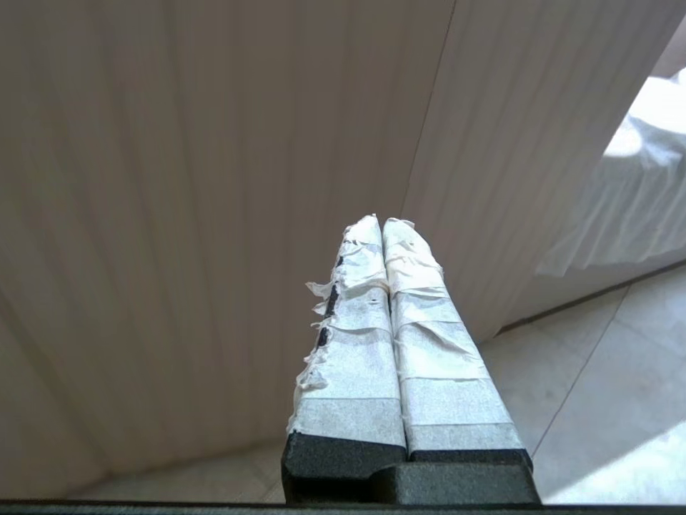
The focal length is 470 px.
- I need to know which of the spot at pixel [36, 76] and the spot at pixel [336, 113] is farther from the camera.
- the spot at pixel [336, 113]
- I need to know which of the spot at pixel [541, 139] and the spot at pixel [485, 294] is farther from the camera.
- the spot at pixel [485, 294]
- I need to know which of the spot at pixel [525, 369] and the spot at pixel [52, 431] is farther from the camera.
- the spot at pixel [525, 369]
